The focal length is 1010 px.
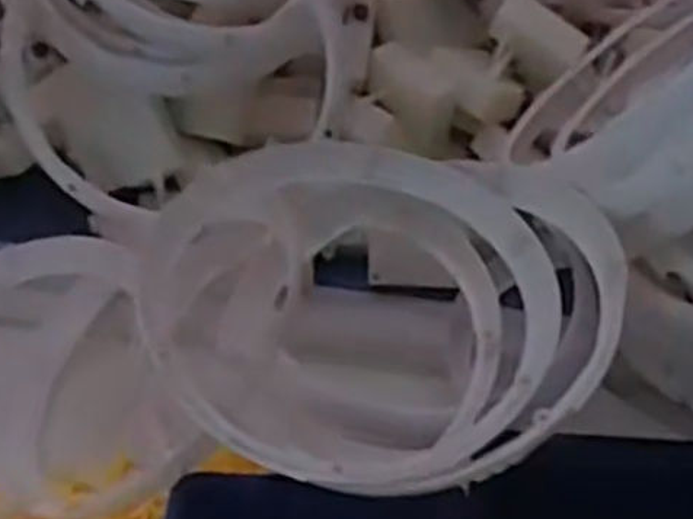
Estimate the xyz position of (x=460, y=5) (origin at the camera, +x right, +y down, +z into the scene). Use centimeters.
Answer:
(7.8, -17.3, 68.3)

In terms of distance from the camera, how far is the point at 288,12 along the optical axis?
58.6cm

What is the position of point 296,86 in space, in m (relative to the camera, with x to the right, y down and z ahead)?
(-0.032, -0.113, 0.667)

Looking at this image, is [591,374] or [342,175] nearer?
[591,374]

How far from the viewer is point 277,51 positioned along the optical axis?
59.7 cm

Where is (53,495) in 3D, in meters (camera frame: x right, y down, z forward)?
(-0.137, 0.112, 0.494)

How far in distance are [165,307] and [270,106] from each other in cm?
24.9

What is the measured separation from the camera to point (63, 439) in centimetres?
51.3

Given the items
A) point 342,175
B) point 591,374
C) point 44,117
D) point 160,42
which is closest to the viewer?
point 591,374

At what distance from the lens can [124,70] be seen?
580mm

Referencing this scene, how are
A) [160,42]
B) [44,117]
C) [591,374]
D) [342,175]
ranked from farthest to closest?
1. [44,117]
2. [160,42]
3. [342,175]
4. [591,374]

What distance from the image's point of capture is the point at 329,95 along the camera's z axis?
563mm

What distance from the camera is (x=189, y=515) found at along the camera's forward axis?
41.9 cm

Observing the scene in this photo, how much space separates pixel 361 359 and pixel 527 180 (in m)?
0.151

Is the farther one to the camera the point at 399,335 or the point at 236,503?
the point at 399,335

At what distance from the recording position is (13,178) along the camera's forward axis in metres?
0.633

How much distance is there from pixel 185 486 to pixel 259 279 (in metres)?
0.106

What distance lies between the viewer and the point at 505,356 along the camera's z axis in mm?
452

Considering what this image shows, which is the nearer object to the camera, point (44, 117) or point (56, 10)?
point (56, 10)

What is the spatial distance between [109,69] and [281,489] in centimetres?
27.1

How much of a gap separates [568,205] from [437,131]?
0.173 m

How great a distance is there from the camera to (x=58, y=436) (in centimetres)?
51.4

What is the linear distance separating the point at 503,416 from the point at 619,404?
12.1 centimetres
